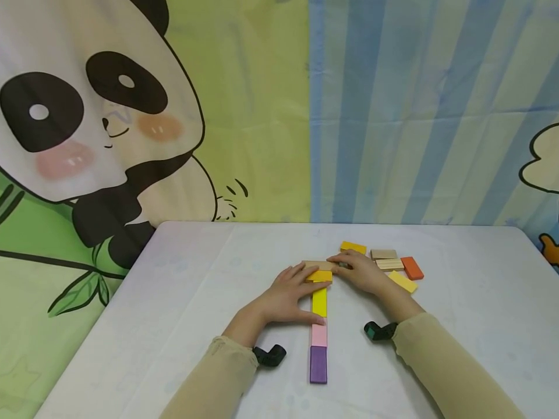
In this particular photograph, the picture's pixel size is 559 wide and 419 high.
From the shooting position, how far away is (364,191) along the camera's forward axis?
2.188 ft

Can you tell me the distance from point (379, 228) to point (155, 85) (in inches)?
25.43

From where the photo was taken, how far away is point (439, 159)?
0.593 meters

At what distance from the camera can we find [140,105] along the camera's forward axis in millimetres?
585

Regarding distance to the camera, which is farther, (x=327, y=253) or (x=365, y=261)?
(x=327, y=253)

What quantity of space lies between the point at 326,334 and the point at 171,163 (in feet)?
1.808

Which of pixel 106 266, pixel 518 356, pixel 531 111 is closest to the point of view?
pixel 518 356

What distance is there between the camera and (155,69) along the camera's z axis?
1.724 feet

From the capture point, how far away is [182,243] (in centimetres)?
73.3

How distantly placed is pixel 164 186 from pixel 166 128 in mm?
188

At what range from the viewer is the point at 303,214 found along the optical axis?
2.463ft

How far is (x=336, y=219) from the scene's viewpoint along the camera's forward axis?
2.458 ft

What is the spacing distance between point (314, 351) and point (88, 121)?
632 millimetres

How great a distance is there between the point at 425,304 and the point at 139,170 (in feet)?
2.405

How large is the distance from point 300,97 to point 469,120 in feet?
1.138

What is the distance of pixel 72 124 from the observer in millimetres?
511

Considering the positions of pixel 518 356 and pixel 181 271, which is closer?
pixel 518 356

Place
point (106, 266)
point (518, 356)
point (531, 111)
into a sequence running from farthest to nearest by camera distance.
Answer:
point (106, 266) > point (531, 111) > point (518, 356)

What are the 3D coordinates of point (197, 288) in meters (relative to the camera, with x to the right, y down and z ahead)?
(-0.184, 0.199, 0.628)

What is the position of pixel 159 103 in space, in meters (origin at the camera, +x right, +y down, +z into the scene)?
(-0.246, -0.241, 0.575)

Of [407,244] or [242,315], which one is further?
[407,244]

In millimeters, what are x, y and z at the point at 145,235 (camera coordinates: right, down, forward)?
(-359, 78, 751)

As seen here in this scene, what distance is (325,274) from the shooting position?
2.007 ft
